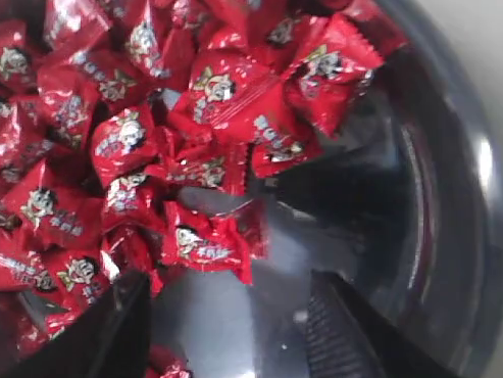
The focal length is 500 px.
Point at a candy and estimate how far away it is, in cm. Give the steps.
Pixel: (57, 214)
Endpoints: (15, 186), (98, 242)
Span in pixels = sqrt((98 - 15)^2 + (242 - 186)^2) = 100 px
True span ≈ 4.0 cm
Depth = focal length * true span / span in pixels = 500 * 4.0 / 100 = 20.0 cm
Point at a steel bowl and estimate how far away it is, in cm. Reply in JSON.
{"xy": [400, 211], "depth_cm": 19.1}
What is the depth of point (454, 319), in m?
0.16
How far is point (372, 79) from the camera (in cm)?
18.6
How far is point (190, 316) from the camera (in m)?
0.22
